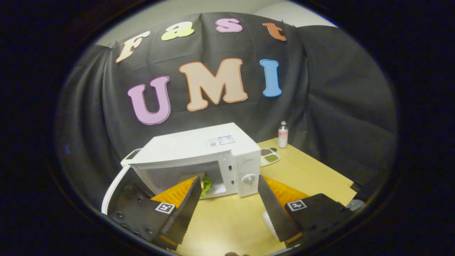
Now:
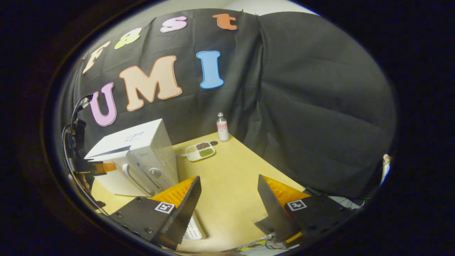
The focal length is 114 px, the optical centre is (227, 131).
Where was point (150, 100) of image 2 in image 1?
[216, 102]
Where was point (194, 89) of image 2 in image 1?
[258, 96]
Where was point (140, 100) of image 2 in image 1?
[204, 101]
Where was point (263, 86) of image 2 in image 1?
[310, 98]
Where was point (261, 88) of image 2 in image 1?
[308, 99]
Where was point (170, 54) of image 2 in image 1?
[236, 57]
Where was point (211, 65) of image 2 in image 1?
[272, 74]
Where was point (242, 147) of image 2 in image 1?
[303, 155]
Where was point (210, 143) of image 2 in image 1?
[271, 150]
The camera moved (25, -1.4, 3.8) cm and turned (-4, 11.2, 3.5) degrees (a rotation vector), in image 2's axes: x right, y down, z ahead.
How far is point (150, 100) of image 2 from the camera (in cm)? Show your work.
In image 1: (216, 102)
Lens distortion: too large to triangulate
Depth ≈ 54.7 cm
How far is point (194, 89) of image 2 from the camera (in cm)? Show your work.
In image 1: (258, 96)
Lens distortion: too large to triangulate
Depth ≈ 64.6 cm
